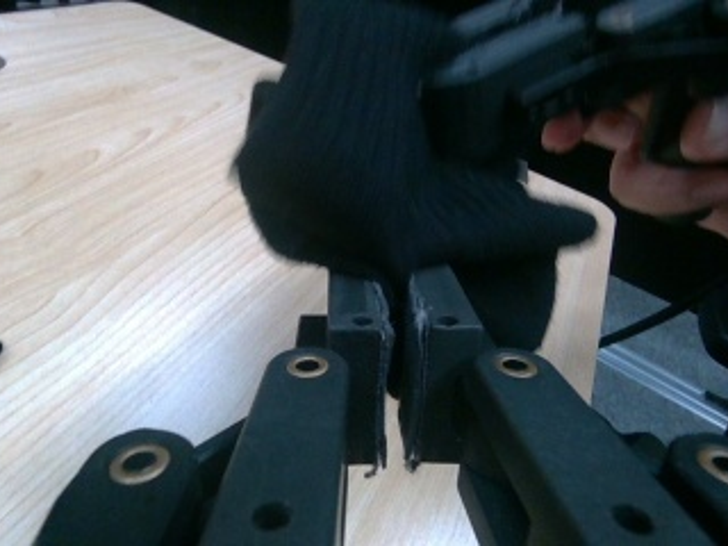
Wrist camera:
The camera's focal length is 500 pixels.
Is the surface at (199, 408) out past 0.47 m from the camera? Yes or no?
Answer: no
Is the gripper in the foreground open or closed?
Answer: Nearly closed
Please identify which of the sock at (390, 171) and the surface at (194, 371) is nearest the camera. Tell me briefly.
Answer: the sock at (390, 171)
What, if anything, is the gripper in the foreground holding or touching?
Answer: A dark ribbed fabric item
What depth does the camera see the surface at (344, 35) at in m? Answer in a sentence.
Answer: Its depth is about 0.11 m.
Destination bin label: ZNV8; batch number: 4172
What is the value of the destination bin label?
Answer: The destination bin label is ZNV8.
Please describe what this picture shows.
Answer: A black robotic gripper is at a dark ribbed fabric item above a light wood-grain table, with part of a person's hand and other black equipment visible at the upper right.
